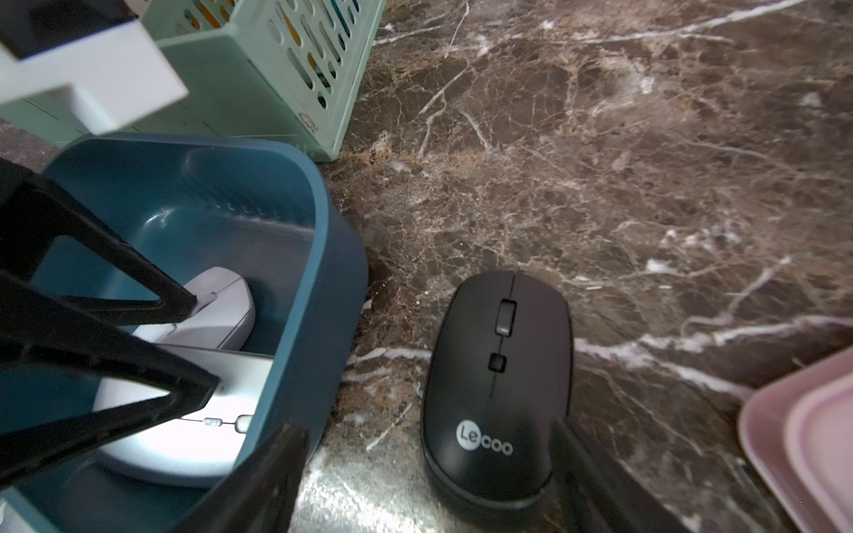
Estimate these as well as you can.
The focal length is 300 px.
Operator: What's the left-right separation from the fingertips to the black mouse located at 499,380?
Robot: Right 2.9 cm
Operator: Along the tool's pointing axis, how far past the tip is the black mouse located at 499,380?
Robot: About 2.3 cm
